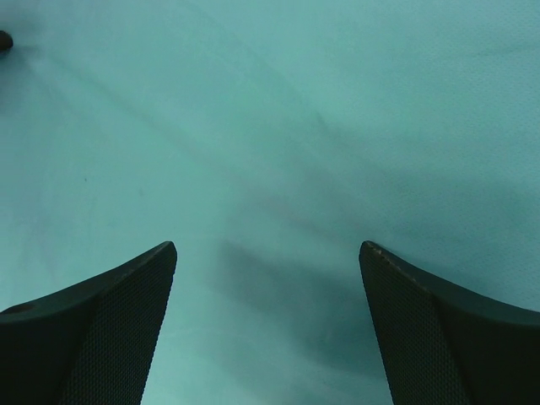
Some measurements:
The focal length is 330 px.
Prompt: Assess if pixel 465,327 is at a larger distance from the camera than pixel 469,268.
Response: no

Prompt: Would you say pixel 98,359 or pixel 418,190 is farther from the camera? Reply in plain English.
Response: Seen from the camera, of pixel 98,359 and pixel 418,190 the further one is pixel 418,190.

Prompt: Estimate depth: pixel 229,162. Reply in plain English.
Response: Pixel 229,162 appears at a camera distance of 192 mm.

